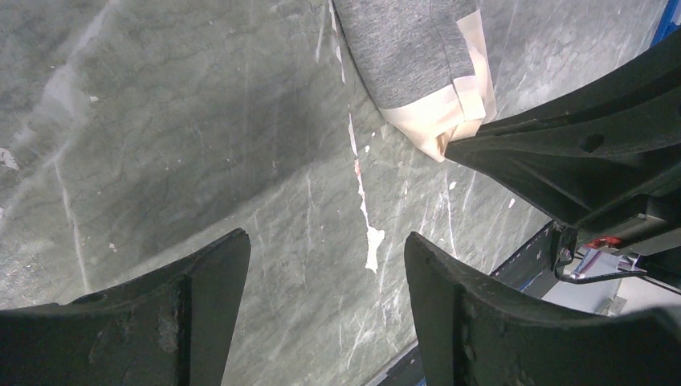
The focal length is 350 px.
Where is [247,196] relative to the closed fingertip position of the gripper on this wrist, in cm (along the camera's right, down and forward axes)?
(-3.8, -1.7, 1.8)

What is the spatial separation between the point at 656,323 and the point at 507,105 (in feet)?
0.903

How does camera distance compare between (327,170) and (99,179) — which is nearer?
(99,179)

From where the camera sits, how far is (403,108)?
18.2 centimetres

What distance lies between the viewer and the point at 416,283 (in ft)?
0.410

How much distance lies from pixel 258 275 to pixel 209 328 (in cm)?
8.3

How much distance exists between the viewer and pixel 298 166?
7.03 inches

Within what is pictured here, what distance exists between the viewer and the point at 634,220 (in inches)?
5.76

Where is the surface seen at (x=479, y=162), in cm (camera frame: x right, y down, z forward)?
(8.0, -1.8, 19.6)

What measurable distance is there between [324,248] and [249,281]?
4.8 centimetres

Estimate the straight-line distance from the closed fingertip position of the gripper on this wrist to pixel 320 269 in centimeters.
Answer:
6.9

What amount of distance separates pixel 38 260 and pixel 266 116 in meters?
0.103

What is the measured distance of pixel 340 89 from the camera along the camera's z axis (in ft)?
0.586

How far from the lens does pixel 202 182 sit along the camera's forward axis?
0.152 meters

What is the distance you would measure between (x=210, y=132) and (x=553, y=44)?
0.950ft

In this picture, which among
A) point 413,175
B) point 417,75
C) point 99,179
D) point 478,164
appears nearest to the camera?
point 99,179

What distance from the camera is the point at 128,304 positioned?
0.230 ft

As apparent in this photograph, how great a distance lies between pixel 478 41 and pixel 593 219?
12.1 cm

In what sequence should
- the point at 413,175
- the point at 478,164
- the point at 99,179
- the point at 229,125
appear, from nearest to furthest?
the point at 99,179 → the point at 229,125 → the point at 478,164 → the point at 413,175

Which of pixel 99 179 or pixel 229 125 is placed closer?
pixel 99 179

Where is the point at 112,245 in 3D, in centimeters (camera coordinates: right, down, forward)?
(-9.2, 2.0, 13.9)

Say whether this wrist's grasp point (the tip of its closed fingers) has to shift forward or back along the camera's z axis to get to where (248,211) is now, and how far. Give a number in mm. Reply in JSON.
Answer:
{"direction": "forward", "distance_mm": 21}

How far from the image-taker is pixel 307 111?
0.171 m

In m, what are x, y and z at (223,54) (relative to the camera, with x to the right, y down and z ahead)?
(-0.047, -0.057, 0.140)

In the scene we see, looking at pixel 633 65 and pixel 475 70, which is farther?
pixel 475 70

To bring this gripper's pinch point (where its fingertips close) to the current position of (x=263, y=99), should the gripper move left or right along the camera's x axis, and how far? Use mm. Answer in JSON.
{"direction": "left", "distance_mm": 28}

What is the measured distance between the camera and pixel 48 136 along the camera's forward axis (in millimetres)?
116
